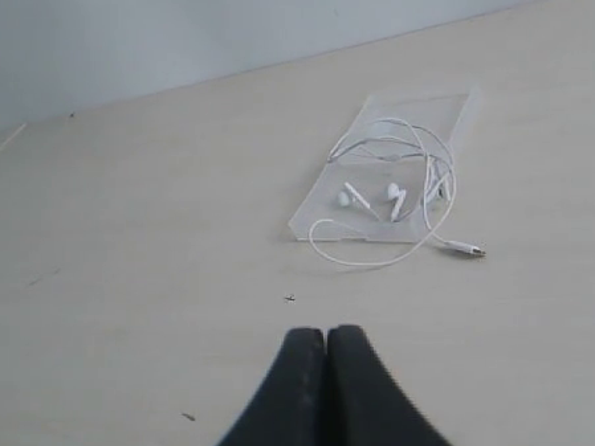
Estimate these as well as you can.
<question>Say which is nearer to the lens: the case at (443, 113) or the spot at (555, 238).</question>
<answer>the spot at (555, 238)</answer>
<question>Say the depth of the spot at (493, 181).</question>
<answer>47.9cm</answer>
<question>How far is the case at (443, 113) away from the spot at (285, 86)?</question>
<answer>23.4cm</answer>
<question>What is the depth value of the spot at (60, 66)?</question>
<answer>95.8cm</answer>
